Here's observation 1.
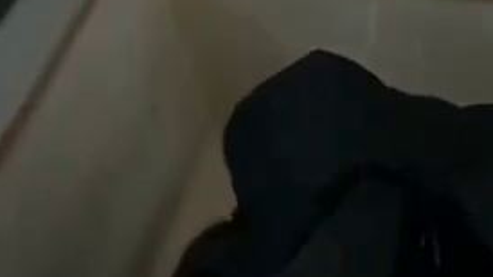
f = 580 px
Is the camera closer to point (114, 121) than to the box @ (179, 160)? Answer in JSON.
{"estimate": true}

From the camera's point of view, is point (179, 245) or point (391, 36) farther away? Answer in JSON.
{"estimate": "point (179, 245)"}

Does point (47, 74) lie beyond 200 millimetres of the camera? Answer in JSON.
{"estimate": true}

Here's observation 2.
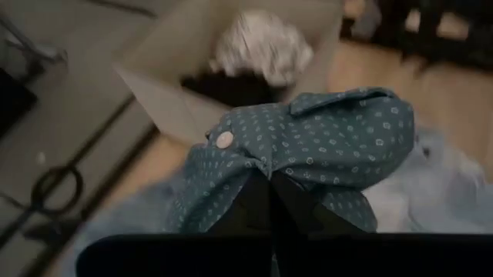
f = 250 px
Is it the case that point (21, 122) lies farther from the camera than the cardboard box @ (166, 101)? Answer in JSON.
{"estimate": true}

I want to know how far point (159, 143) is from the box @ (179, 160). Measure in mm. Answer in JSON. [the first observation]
{"estimate_mm": 33}

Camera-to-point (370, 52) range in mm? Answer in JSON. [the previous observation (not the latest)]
{"estimate_mm": 332}

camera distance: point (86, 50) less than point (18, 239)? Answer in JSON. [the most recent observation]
{"estimate": false}

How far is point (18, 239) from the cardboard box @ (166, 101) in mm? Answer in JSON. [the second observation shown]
{"estimate_mm": 1560}

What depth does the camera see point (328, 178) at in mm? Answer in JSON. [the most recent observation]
{"estimate_mm": 113}

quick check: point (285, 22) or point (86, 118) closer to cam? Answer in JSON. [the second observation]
{"estimate": "point (285, 22)"}

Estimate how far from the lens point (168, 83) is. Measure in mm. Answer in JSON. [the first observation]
{"estimate_mm": 376}

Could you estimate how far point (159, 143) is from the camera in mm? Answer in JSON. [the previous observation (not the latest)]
{"estimate_mm": 381}

